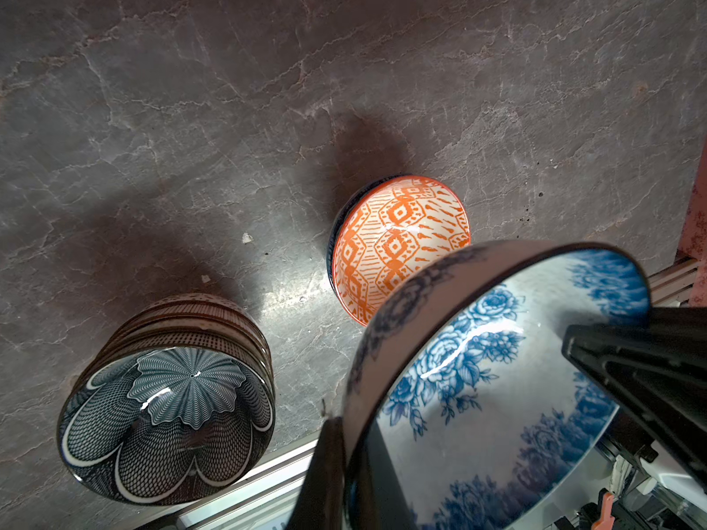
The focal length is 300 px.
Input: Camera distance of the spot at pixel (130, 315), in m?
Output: The range from the camera to the spot at pixel (130, 315) is 0.246 m.
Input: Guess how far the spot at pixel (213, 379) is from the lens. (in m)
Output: The spot at pixel (213, 379) is at a depth of 0.221 m.
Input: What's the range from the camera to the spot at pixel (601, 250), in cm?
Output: The estimated depth of the spot at pixel (601, 250) from the camera is 8.4 cm.
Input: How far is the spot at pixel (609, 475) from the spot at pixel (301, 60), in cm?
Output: In the real scene, the spot at pixel (609, 475) and the spot at pixel (301, 60) are separated by 93.6 cm, point to point.
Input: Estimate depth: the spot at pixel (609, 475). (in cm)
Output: From the lens, the spot at pixel (609, 475) is about 65.8 cm away.
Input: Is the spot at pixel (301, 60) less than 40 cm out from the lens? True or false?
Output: True.
